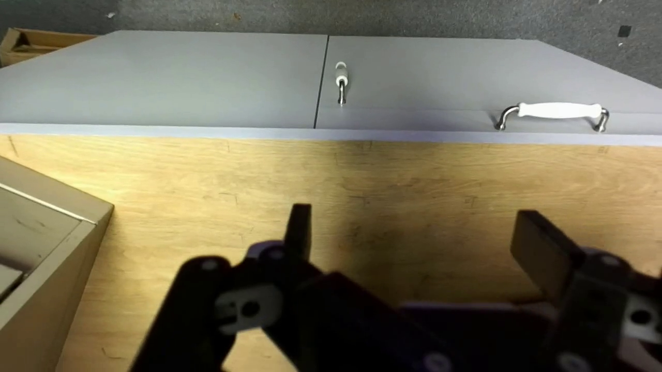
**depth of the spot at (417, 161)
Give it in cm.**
41.2 cm.

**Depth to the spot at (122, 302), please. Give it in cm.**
51.7 cm.

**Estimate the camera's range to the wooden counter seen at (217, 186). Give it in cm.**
42.5 cm.

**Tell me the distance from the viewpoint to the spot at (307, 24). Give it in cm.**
117.3 cm.

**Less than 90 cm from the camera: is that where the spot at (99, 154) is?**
Yes.

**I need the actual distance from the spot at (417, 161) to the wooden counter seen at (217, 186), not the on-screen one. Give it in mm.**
222 mm.

